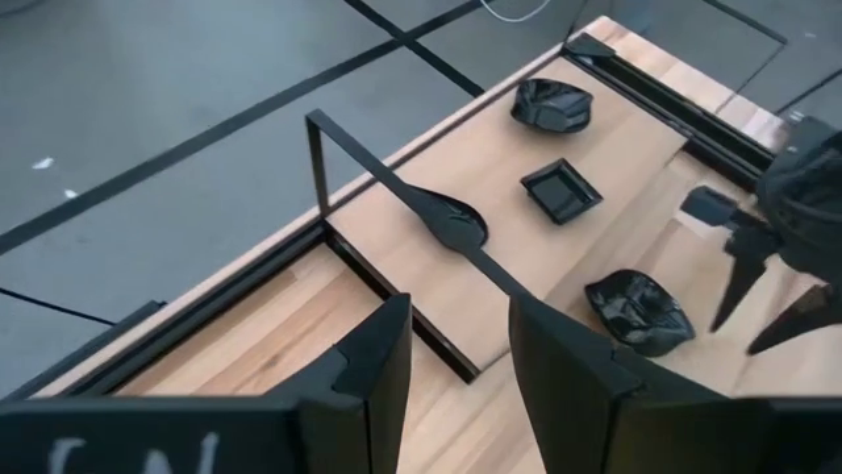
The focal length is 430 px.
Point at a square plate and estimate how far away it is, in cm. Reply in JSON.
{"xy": [561, 188], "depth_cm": 43.7}
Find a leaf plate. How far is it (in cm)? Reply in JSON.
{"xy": [550, 102], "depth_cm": 46.7}
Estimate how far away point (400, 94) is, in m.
1.775
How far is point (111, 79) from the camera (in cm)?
162.7
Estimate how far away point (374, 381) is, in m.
0.063
